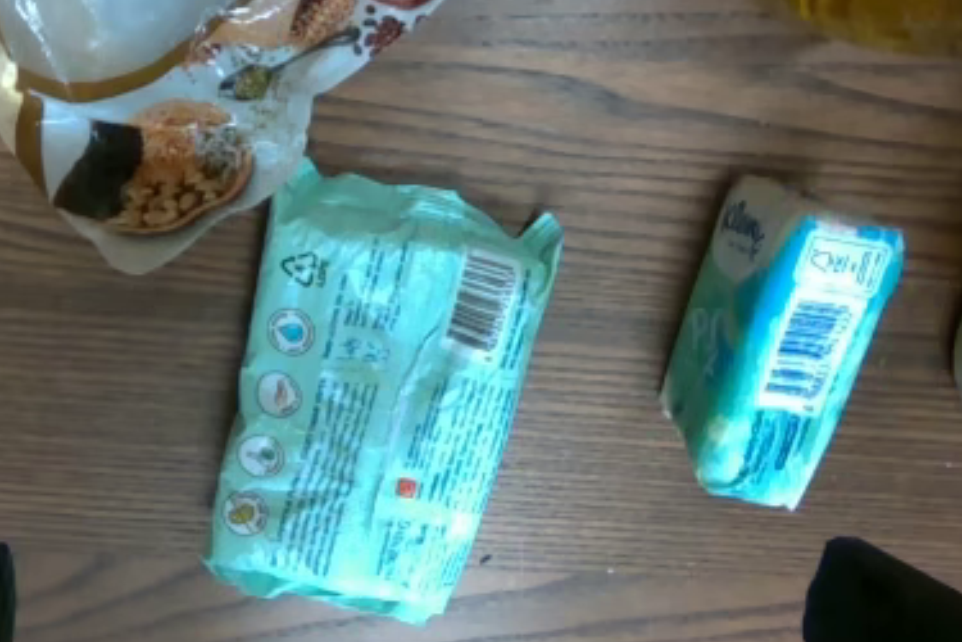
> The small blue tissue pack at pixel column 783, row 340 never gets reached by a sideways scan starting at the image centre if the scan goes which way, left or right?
left
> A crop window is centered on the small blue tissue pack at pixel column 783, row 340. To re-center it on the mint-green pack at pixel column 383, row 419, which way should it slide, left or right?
left
